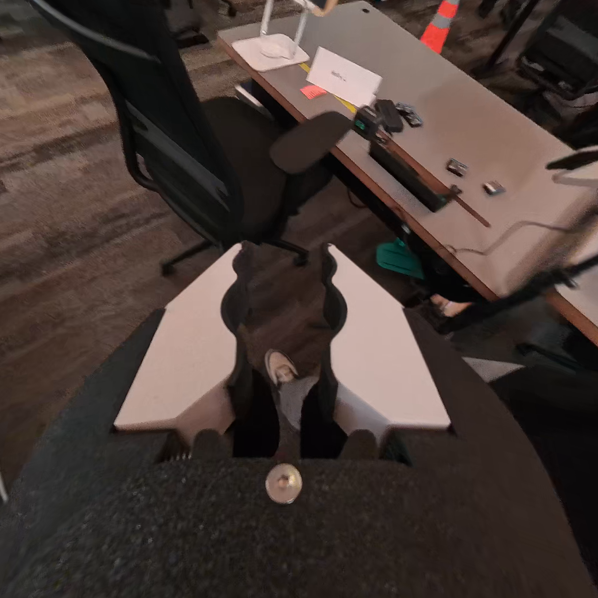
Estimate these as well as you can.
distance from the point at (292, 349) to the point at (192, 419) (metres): 1.22
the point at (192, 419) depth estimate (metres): 0.06
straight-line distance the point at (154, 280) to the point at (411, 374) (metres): 1.37
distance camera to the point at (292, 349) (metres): 1.28
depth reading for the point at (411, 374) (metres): 0.08
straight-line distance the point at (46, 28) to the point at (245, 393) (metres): 2.98
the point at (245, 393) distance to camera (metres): 0.08
